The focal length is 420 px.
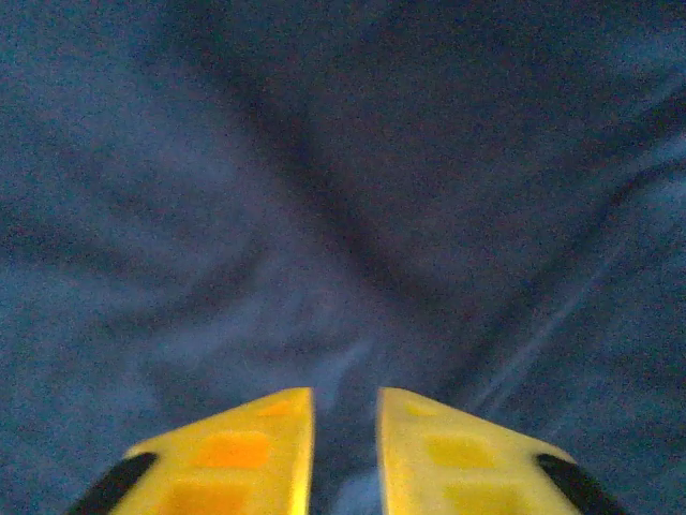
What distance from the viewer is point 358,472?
205 millimetres

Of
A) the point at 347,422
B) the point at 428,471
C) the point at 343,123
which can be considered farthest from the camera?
the point at 347,422

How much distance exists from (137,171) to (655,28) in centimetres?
19.3

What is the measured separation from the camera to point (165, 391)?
210 millimetres

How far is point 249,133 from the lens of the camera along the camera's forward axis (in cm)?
16.3

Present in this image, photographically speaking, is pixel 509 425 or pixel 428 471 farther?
pixel 509 425

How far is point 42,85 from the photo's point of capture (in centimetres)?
17.0

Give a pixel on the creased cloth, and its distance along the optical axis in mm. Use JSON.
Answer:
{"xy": [323, 161], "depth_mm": 162}

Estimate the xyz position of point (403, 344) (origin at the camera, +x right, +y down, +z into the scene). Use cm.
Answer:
(2.7, 3.7, 18.1)

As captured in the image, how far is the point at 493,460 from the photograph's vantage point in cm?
6.4

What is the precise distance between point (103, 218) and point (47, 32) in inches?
2.94

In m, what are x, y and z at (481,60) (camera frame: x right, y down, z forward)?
(0.048, -0.067, 0.142)

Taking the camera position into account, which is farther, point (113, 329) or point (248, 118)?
point (113, 329)

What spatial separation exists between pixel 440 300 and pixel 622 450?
103 millimetres

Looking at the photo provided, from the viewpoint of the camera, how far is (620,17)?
0.132m

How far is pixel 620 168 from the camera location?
145mm

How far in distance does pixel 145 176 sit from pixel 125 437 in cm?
14.4

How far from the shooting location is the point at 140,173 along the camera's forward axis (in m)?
0.176
